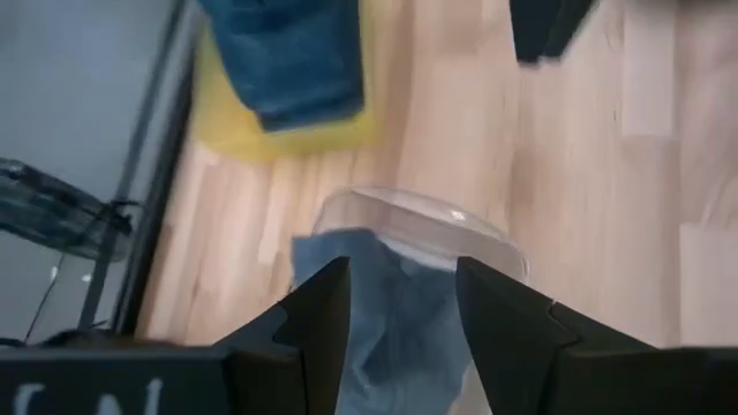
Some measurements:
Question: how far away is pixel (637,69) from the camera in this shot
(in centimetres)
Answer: 35.2 centimetres

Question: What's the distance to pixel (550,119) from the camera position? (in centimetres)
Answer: 36.0 centimetres

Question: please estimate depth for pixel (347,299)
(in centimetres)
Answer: 10.0 centimetres

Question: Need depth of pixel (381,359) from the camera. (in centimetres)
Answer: 23.9 centimetres

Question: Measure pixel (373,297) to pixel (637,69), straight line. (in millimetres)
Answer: 336 millimetres

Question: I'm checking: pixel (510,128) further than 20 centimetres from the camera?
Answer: Yes

